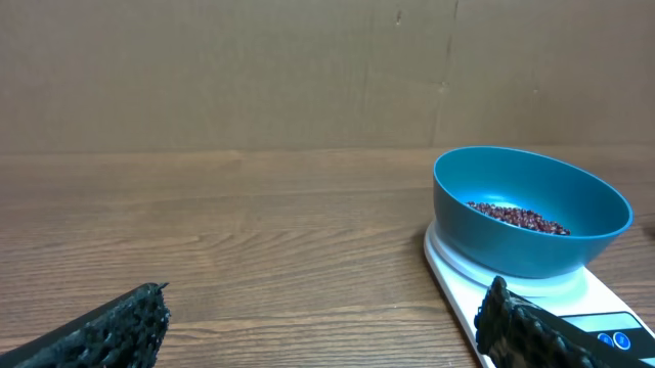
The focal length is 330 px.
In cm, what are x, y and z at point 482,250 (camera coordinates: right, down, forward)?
(13.2, 5.6, 28.4)

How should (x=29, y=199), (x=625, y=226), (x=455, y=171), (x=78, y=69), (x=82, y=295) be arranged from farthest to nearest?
(x=78, y=69), (x=29, y=199), (x=455, y=171), (x=82, y=295), (x=625, y=226)

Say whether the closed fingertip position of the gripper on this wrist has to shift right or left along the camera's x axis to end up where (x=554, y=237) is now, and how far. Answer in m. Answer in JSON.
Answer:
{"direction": "right", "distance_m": 0.168}

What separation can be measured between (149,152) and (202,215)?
23.8cm

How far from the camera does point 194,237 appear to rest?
383 mm

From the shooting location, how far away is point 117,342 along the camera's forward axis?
75mm

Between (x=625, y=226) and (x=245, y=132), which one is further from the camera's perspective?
(x=245, y=132)

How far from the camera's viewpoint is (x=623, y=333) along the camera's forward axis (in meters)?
0.270

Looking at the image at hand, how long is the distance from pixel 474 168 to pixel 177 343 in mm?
351

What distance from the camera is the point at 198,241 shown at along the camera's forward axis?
0.378 m

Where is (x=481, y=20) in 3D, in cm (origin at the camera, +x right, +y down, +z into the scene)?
(26.1, -28.2, 56.4)

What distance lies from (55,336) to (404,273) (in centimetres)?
31.9

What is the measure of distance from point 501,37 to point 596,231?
415mm

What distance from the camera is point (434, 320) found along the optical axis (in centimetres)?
29.7

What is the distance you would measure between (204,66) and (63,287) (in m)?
0.369

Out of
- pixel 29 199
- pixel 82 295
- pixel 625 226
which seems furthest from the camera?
pixel 29 199

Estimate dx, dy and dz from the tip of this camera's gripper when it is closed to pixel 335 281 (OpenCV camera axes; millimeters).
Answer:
(8, 63, 237)

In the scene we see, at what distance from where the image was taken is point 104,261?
34.5 cm

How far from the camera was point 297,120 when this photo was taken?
598mm

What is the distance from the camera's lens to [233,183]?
49.7 cm

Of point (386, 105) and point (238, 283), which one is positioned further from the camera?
point (386, 105)

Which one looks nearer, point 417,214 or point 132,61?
point 417,214

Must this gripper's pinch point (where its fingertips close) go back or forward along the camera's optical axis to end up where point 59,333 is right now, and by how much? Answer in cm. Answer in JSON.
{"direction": "back", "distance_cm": 3.1}

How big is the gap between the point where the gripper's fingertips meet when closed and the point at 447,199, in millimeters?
229

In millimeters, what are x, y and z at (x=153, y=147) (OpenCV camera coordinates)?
(-310, -67, 584)

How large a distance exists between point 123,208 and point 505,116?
2.215 feet

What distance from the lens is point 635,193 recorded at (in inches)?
20.36
